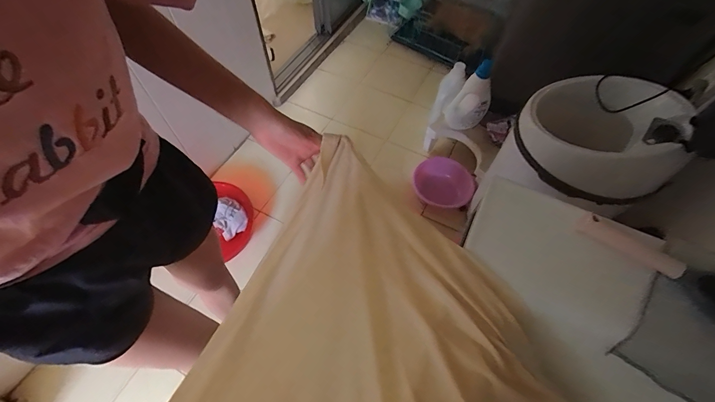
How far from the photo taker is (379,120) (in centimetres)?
171.8

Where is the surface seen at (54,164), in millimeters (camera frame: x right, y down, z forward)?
(-213, -25, 229)

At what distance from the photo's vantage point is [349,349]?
0.352 meters

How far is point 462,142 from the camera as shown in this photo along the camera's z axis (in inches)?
55.26

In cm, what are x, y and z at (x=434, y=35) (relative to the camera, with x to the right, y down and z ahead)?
(40.6, -87.2, 172.1)

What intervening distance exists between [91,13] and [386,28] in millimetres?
1941

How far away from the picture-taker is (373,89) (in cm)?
178.4

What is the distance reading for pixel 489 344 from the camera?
336 mm

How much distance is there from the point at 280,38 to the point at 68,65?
6.387ft

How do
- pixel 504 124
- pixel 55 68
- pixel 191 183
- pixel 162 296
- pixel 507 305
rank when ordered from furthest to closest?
pixel 504 124, pixel 162 296, pixel 191 183, pixel 507 305, pixel 55 68

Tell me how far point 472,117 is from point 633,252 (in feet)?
3.564

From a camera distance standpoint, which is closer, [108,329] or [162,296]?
[108,329]

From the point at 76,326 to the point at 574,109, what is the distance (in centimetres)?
127.8

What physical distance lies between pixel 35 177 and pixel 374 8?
216.4cm

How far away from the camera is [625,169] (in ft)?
2.531

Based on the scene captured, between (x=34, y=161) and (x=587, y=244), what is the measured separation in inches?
20.87

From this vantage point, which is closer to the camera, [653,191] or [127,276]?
[127,276]

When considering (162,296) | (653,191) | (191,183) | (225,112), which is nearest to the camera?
(225,112)

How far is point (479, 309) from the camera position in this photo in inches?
13.90

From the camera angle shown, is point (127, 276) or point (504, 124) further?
point (504, 124)

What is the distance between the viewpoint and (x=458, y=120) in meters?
1.437

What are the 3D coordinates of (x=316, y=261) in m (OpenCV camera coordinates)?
(-0.052, 0.076, 0.409)

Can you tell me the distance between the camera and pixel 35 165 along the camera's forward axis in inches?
8.55
